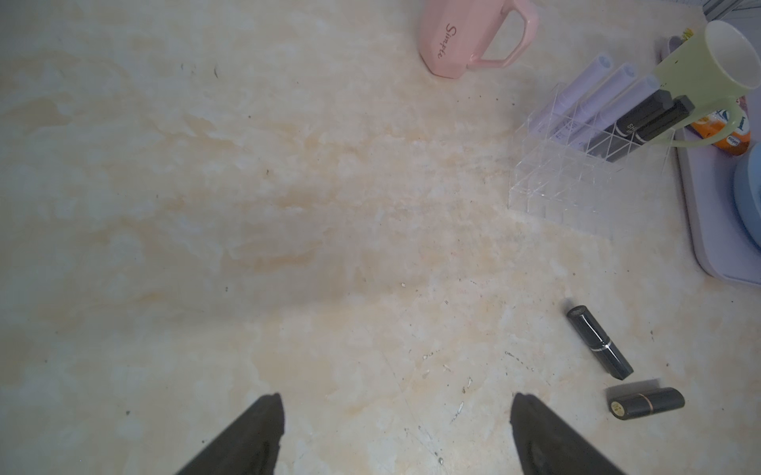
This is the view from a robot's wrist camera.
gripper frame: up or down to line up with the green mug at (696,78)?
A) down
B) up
B)
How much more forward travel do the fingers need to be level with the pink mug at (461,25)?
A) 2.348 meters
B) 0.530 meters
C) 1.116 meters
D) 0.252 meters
D)
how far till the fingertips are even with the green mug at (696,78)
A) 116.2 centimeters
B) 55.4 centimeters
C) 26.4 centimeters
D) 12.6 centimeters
C)
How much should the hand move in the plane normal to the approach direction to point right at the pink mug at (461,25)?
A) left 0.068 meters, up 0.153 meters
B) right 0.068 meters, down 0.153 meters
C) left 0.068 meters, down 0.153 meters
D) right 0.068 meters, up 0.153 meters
D)
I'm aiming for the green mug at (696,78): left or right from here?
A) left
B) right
B)
